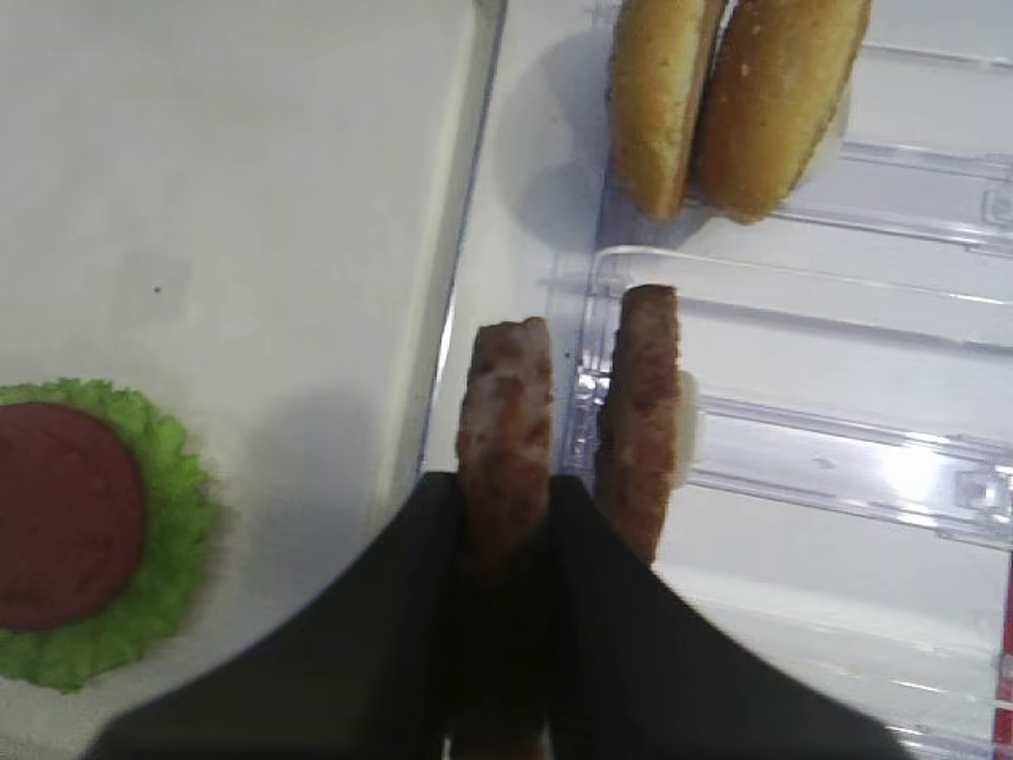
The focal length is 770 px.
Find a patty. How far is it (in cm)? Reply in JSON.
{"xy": [72, 486], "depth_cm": 28.1}
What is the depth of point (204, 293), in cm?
31.9
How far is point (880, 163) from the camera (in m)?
0.311
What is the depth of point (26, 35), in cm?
34.0
